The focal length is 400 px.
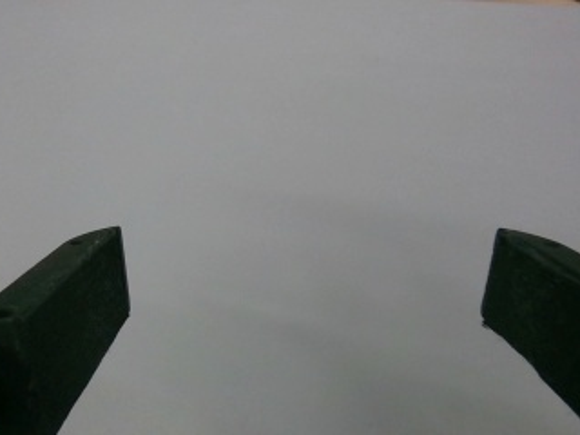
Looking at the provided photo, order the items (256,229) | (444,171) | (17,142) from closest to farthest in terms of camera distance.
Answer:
(256,229)
(444,171)
(17,142)

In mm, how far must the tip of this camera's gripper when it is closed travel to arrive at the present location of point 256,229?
67

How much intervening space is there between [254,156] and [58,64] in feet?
0.649

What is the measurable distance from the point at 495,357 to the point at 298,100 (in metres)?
0.174

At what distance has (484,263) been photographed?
0.161 metres

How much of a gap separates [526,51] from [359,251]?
0.213 meters

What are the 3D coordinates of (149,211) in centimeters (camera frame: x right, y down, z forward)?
(-6.8, -0.3, 18.6)

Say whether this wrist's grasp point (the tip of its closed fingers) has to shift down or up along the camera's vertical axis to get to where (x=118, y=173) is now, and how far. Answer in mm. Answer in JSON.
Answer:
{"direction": "up", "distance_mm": 30}

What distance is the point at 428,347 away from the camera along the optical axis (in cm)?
13.9

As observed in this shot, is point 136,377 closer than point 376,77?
Yes

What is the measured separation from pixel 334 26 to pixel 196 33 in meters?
0.111

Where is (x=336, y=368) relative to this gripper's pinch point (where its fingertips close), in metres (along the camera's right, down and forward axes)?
(0.013, 0.045, 0.022)

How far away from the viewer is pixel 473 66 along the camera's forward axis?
0.265m

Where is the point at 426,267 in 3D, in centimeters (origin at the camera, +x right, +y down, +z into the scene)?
(5.5, 2.0, 16.1)

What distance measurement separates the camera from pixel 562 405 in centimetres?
12.7

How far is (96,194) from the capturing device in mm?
195

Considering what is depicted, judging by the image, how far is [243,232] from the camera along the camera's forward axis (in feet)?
0.576

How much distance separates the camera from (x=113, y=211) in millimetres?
187

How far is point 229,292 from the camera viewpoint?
0.511 feet

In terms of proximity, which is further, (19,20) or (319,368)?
(19,20)

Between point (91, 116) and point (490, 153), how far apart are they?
0.232m

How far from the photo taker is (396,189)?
191 mm

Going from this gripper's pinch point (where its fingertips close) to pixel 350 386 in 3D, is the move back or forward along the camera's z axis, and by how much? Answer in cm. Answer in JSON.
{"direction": "forward", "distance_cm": 1.8}

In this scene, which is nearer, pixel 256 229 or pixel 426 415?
pixel 426 415

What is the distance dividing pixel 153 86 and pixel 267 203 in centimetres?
14.0

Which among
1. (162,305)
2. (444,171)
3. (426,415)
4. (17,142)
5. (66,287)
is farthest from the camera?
(17,142)

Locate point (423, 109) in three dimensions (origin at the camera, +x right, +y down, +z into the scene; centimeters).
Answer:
(7.7, -6.3, 23.3)
